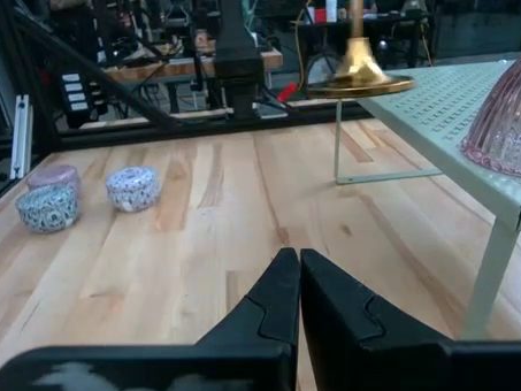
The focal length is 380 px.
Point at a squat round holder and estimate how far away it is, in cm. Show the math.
Location: (131, 184)
Edge pixels: (107, 193), (158, 184)
Apparent span = sqrt((158 - 107)^2 + (193 - 184)^2) = 52 px
Real span ≈ 6.0 cm
Depth = focal length * real span / apparent span = 380 * 6.0 / 52 = 43.8 cm
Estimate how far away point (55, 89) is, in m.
0.693
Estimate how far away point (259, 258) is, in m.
0.365
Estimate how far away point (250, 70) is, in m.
0.658
